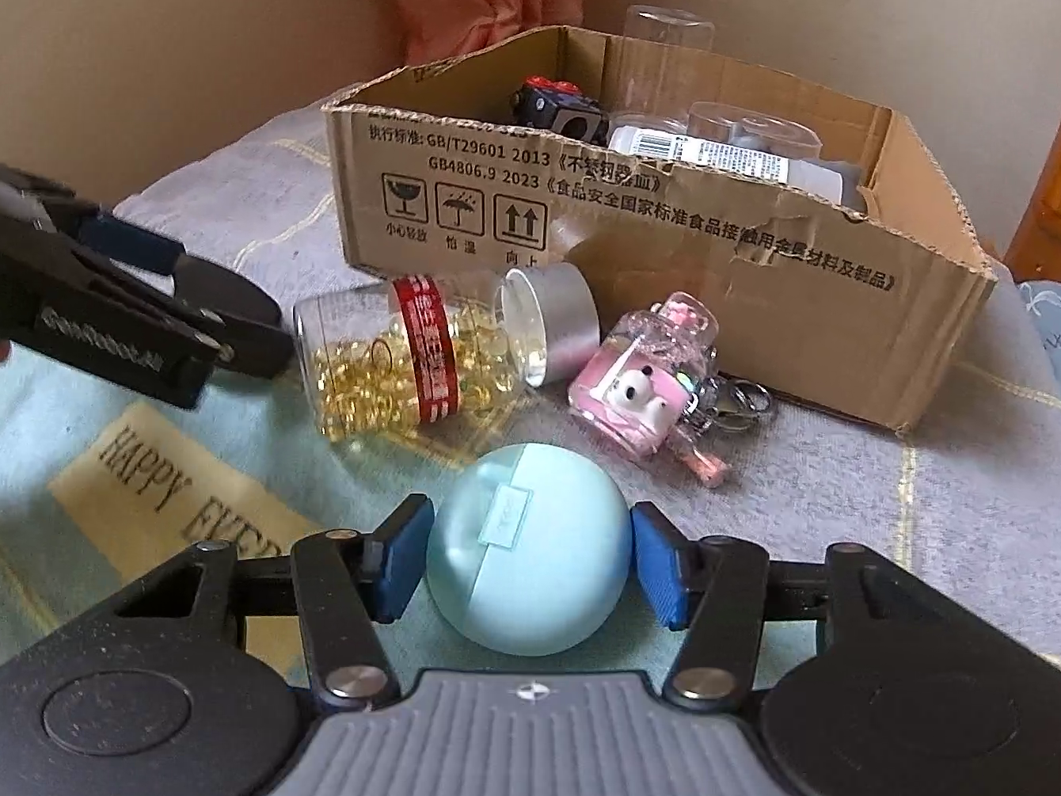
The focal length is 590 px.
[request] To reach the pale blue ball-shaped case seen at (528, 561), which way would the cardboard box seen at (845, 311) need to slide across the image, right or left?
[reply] Left.
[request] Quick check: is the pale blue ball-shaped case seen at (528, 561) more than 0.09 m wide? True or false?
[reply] False.
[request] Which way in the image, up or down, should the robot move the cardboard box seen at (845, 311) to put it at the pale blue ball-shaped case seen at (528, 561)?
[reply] Down.
